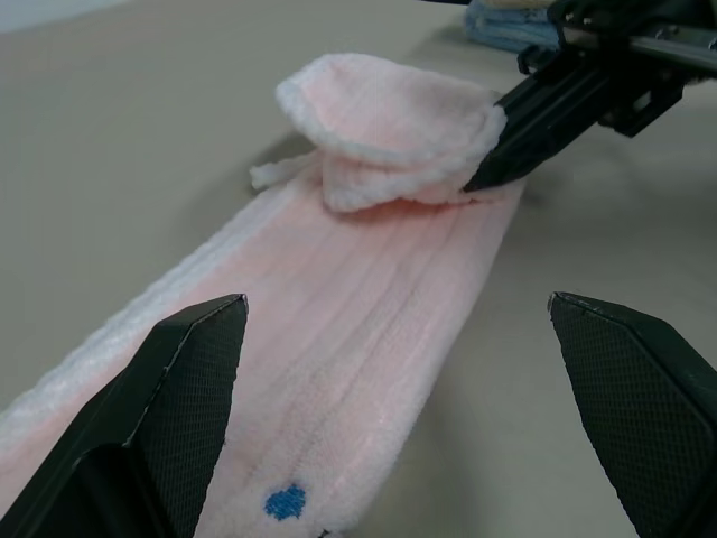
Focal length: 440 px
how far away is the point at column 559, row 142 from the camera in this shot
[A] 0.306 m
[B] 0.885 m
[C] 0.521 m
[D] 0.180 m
D
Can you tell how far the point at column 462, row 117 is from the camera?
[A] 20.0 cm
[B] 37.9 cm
A
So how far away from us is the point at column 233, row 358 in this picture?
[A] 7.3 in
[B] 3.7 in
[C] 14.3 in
B
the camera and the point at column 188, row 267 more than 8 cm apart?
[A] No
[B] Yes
B
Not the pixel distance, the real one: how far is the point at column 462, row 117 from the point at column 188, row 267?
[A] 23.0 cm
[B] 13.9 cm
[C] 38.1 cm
B
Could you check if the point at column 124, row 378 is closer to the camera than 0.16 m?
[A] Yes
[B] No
A
